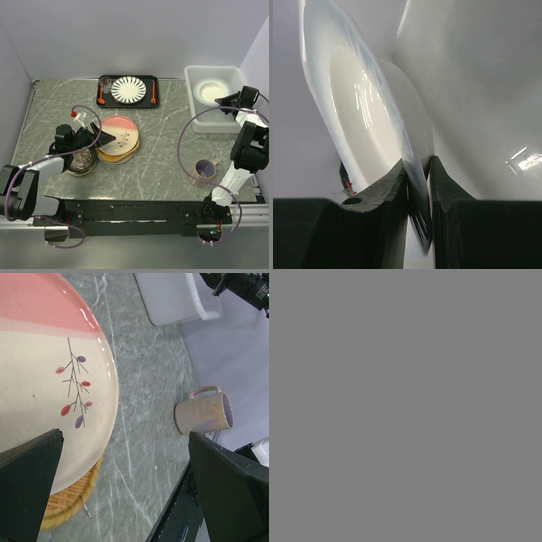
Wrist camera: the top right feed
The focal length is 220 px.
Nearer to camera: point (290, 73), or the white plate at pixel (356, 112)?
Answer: The white plate at pixel (356, 112)
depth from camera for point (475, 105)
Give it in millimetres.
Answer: 239 mm
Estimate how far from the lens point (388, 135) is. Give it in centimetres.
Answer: 20.7 cm
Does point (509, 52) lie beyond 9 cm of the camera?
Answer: Yes
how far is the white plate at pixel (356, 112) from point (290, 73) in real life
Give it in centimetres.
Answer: 22.7 cm
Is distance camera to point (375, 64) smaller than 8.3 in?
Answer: Yes
